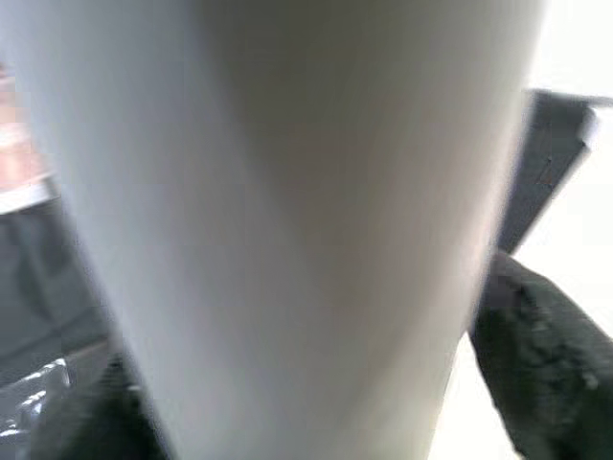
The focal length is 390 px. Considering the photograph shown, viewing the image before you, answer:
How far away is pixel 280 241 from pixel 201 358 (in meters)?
0.022

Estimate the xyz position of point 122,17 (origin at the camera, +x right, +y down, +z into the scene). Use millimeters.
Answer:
(-20, -22, 42)

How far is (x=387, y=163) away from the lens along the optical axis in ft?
0.140

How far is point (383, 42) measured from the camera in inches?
1.49

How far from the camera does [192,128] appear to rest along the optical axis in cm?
4.3

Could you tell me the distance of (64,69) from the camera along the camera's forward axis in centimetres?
5.1

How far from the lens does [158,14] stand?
40 millimetres

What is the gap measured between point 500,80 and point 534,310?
37 mm

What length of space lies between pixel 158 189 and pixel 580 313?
0.070m

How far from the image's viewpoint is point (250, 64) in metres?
0.039

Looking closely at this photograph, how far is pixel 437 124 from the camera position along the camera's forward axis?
0.043 m

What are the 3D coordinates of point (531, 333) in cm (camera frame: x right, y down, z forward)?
(3.5, 1.7, 6.0)

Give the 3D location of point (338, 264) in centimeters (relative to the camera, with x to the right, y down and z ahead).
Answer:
(0.4, 0.5, 4.6)

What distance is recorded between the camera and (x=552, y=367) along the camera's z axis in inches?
2.25

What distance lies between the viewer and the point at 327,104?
1.54 inches

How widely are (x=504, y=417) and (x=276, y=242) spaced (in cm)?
5.7

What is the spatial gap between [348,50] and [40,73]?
48 millimetres
